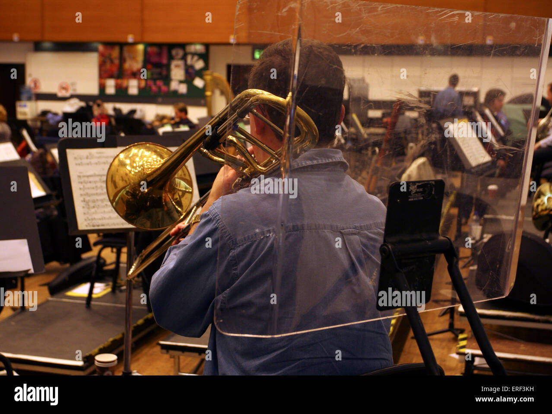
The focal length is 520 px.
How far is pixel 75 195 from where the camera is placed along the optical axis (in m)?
2.33

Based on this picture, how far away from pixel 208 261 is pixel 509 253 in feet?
2.39

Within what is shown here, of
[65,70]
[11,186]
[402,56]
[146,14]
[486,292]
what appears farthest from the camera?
[65,70]

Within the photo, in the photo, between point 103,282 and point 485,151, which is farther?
point 103,282

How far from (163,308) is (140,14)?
8915 millimetres

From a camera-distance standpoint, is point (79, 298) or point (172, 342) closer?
point (172, 342)

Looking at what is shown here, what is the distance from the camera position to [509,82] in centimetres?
113

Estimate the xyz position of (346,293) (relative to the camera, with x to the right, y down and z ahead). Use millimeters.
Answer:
(142, 174, 1042)

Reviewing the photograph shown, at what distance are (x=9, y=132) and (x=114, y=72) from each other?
15.3 feet

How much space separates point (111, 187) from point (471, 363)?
1974 millimetres

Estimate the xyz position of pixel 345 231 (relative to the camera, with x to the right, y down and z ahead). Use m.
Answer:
(0.14, 0.05, 1.04)

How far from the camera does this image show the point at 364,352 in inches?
46.6

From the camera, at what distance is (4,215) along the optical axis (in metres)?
2.20

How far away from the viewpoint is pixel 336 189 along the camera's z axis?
3.39 feet

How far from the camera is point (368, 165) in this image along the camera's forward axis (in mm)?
1095

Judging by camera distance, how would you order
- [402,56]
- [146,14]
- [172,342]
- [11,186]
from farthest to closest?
[146,14], [172,342], [11,186], [402,56]

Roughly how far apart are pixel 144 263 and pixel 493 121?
1201mm

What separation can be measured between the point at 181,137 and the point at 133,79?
8.12 meters

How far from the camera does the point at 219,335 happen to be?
47.0 inches

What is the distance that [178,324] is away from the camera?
117cm

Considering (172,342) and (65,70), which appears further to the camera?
(65,70)

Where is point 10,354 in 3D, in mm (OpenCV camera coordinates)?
(-1362, 757, 2643)

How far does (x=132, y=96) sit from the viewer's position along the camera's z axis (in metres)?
10.2
